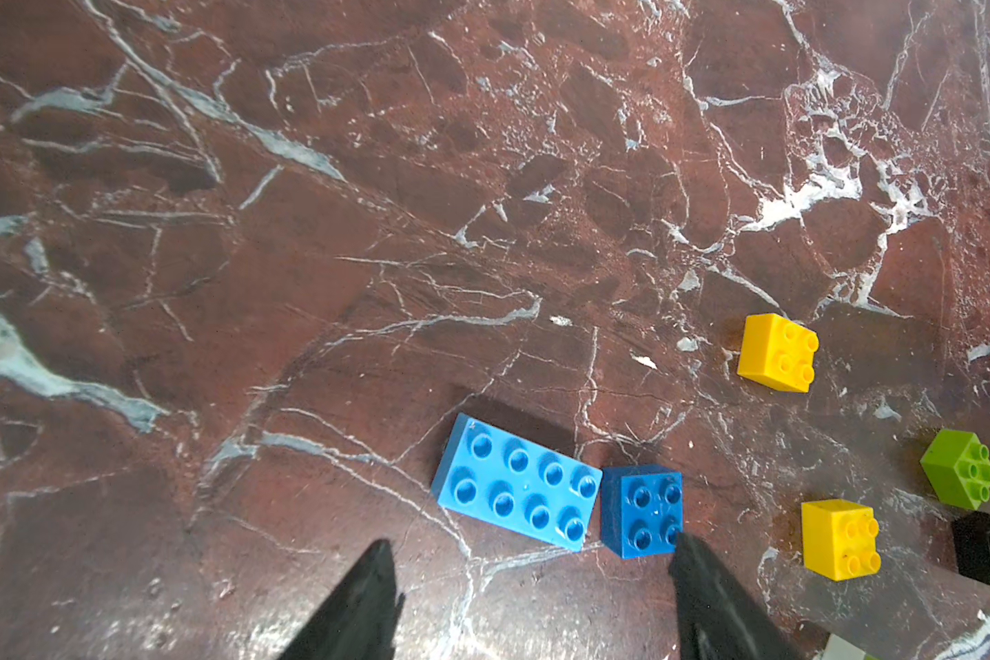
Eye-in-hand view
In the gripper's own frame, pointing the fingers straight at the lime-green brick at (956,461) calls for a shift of 0.262 meters to the right and 0.127 meters down.
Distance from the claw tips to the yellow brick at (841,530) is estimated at 0.228 meters.
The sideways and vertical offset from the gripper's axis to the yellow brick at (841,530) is 0.162 meters to the right and 0.125 meters down.
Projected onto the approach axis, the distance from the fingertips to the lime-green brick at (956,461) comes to 0.149 meters.
